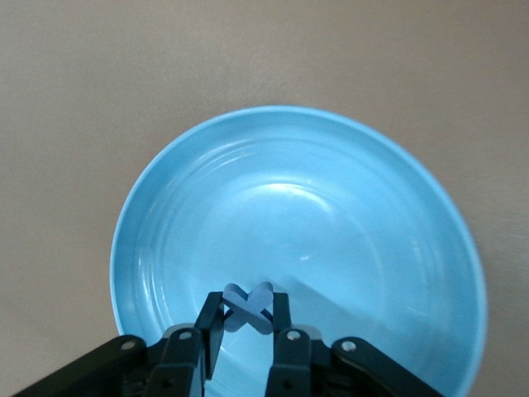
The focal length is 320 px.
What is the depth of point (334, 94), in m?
0.17
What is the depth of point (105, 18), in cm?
20.5
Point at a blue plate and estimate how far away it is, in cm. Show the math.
Position in the image: (293, 198)
Edge pixels: (123, 208), (480, 269)
Apparent size = √((480 − 123)² + (269 − 208)²) = 362 px
True size ≈ 18.3 cm
Distance = focal length × true size ÷ apparent size = 320 × 18.3 ÷ 362 = 16.2 cm
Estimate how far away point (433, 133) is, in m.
0.16
